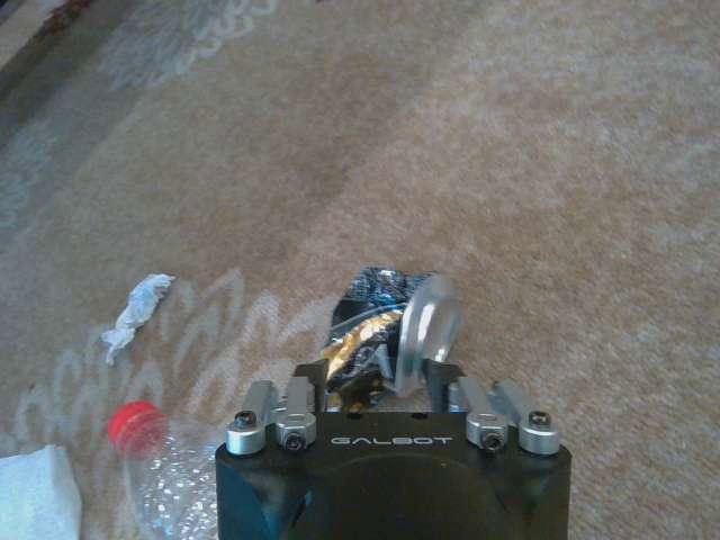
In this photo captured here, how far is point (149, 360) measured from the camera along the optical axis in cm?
35.4

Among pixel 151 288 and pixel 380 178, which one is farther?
pixel 151 288

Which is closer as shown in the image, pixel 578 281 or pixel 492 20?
pixel 578 281

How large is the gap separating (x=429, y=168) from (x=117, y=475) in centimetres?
31.6

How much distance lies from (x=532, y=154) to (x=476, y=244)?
0.244 ft

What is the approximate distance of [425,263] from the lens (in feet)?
0.938

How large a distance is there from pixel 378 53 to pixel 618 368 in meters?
0.340

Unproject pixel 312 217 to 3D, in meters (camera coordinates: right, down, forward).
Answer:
(-0.033, -0.044, 0.349)

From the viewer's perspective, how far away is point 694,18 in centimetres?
28.5

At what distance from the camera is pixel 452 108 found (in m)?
0.340

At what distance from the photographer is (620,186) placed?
0.255m

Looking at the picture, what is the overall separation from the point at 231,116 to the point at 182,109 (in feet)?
0.317

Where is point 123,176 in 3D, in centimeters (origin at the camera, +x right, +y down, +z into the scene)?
(-27.2, -11.4, 51.4)

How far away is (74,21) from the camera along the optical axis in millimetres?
914

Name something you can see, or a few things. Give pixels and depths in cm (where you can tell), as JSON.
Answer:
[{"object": "dark crumpled packet", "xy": [366, 309]}, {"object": "small white scrap", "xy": [138, 314], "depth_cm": 37.1}, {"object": "white wrapper", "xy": [34, 500], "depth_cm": 29.8}]

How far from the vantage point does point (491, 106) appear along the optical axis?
32.4 cm

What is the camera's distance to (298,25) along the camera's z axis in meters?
0.502

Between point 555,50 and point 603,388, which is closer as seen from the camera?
point 603,388
